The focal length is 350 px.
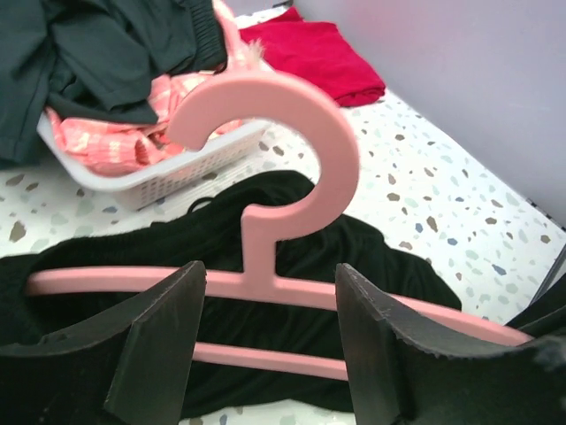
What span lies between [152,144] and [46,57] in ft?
0.456

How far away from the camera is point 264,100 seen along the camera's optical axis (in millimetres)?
120

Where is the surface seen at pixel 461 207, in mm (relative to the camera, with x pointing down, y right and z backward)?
(-12, 267, -530)

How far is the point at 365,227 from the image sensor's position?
425mm

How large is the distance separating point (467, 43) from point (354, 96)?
20.4 cm

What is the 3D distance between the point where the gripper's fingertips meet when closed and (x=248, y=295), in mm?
53

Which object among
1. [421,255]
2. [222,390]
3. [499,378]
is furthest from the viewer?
[421,255]

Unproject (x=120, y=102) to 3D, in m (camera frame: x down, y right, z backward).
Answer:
(-0.121, -0.179, -0.365)

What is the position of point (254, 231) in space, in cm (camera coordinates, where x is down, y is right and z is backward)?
(0.8, -1.7, -16.7)

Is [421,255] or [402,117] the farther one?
[402,117]

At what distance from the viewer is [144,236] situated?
0.324m

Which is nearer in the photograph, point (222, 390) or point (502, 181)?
point (222, 390)

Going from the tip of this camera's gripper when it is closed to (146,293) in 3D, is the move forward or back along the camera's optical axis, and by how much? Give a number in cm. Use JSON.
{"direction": "back", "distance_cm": 4.3}

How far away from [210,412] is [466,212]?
44.6 cm

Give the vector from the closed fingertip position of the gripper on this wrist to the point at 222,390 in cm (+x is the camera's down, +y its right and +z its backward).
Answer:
(13.2, -5.1, -15.8)

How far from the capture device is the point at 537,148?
570 millimetres

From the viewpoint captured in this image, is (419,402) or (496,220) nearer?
(419,402)

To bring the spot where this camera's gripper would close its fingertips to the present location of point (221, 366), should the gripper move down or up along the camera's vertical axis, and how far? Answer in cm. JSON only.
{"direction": "down", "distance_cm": 11.3}

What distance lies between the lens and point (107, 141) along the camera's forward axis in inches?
11.91

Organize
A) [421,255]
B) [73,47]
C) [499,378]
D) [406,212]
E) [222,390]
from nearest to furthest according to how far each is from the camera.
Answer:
1. [499,378]
2. [222,390]
3. [73,47]
4. [421,255]
5. [406,212]

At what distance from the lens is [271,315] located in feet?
1.145

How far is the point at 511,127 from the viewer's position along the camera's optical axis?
58.4 centimetres

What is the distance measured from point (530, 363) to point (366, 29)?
0.774m

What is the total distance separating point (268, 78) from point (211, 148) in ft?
0.810

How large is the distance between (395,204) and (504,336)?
322 mm

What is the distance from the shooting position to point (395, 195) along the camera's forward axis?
514mm

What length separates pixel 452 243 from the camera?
0.487 m
